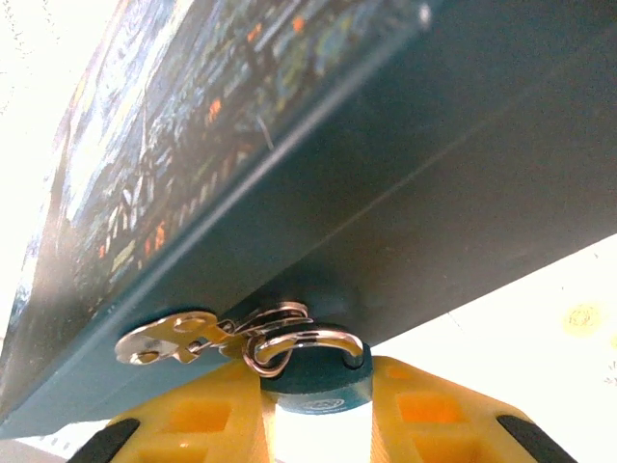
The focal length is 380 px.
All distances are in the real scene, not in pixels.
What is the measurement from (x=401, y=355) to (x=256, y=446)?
0.790 feet

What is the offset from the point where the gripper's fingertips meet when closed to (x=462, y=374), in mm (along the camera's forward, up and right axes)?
(196, -76, 117)

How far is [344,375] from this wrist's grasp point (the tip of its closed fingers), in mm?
15

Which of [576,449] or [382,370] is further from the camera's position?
[576,449]

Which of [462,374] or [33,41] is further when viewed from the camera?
[462,374]

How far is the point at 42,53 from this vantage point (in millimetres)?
191

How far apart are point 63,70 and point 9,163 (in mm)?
69

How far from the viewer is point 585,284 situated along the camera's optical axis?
0.816 feet

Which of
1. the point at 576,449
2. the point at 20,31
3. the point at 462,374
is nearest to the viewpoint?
the point at 20,31

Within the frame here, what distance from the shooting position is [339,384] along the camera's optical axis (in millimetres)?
80

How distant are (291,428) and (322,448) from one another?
0.125 ft

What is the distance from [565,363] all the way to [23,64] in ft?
1.312

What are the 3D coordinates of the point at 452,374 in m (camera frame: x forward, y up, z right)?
(0.290, -0.111, 0.110)

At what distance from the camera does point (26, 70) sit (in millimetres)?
195

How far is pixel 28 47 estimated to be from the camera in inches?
7.49

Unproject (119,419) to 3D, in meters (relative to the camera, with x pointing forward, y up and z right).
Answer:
(0.064, -0.032, -0.033)

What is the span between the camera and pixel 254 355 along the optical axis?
7.8cm

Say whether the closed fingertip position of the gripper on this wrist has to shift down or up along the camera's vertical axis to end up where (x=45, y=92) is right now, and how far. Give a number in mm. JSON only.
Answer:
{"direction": "up", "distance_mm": 110}

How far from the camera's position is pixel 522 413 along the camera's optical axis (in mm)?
64

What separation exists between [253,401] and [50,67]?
0.212m

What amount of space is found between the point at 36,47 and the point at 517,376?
0.378 m

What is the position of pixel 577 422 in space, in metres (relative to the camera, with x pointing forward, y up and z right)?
(0.313, -0.161, 0.225)

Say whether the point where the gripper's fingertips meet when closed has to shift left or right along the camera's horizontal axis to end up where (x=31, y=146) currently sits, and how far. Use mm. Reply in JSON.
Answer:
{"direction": "left", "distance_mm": 161}

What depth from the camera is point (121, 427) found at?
61 millimetres

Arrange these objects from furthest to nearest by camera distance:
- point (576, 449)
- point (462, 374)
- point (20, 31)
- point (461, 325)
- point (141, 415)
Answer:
point (576, 449) → point (462, 374) → point (461, 325) → point (20, 31) → point (141, 415)

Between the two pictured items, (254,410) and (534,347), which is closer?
(254,410)

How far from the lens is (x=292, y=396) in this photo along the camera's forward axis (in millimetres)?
81
